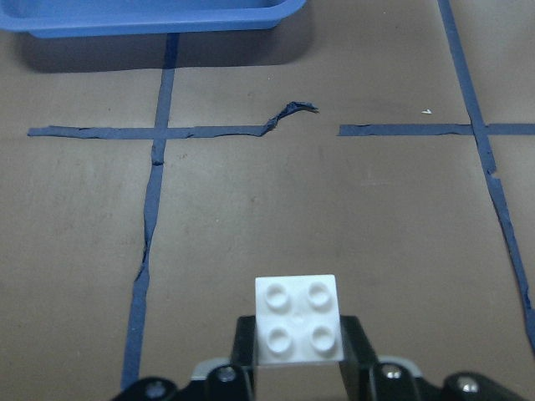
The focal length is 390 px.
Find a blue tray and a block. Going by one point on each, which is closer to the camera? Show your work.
Blue tray: at (47, 18), depth: about 29.9 cm
Block: at (298, 315), depth: about 14.5 cm
Depths: 14.5 < 29.9
Closer to the camera: block
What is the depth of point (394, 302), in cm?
24.0
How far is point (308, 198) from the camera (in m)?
0.27
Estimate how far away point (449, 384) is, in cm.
10.5
